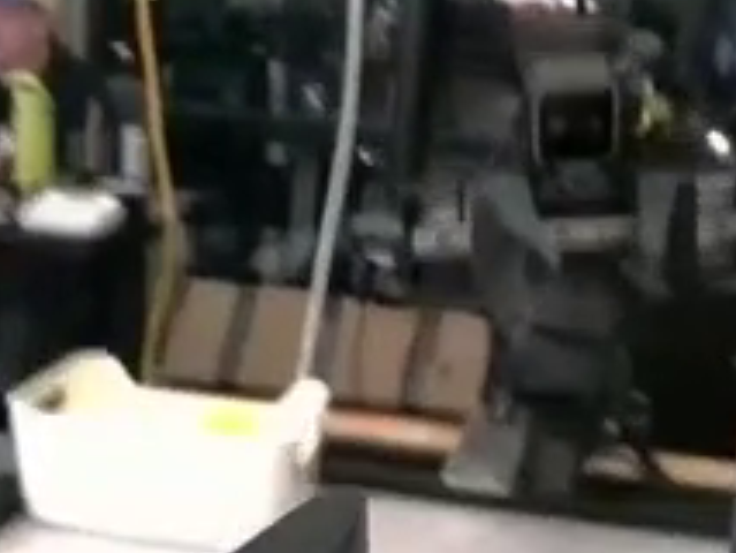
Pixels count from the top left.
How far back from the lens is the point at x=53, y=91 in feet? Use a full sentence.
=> The camera is separated from the point at x=53, y=91 by 9.3 feet.
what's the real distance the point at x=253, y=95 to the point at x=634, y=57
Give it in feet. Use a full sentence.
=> Measured in 3D, the distance from the point at x=253, y=95 to the point at x=634, y=57 is 9.4 feet.
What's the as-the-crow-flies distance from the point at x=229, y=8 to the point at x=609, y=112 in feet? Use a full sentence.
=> Taking depth into account, the point at x=229, y=8 and the point at x=609, y=112 are 9.6 feet apart.
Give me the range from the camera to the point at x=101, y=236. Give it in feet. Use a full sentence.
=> The z-distance from the camera to the point at x=101, y=236 is 7.5 feet.
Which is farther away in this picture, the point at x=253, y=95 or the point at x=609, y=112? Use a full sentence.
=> Of the point at x=253, y=95 and the point at x=609, y=112, the camera is farther from the point at x=253, y=95.
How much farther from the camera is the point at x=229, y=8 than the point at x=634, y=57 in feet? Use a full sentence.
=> From the viewpoint, the point at x=229, y=8 is farther than the point at x=634, y=57 by approximately 9.1 feet.
